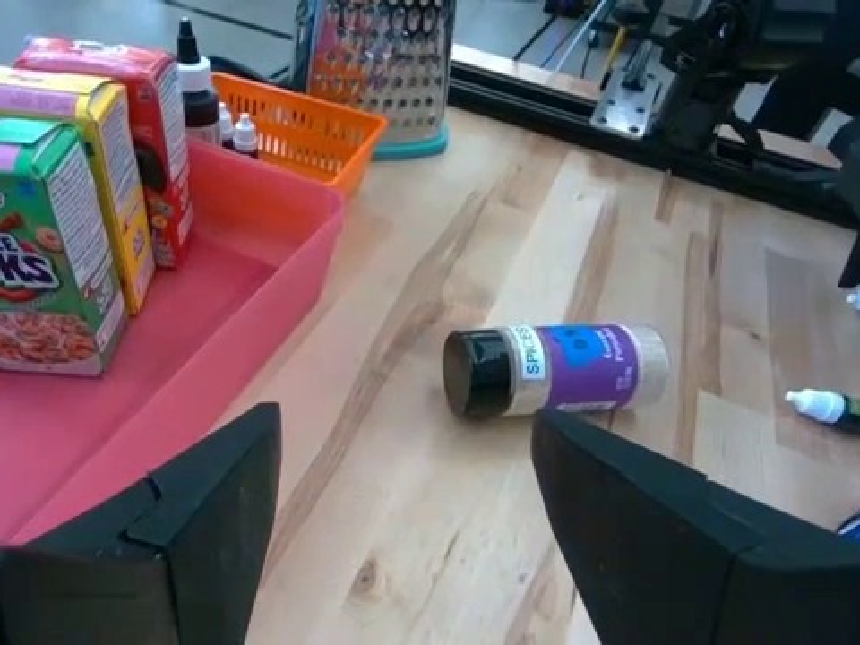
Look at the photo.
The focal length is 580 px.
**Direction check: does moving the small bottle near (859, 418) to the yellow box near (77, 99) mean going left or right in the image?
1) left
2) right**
1)

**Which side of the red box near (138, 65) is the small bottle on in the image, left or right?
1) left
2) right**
2)

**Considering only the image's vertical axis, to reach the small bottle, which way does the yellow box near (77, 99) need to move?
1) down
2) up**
1)

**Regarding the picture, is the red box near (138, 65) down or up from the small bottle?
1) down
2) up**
2)

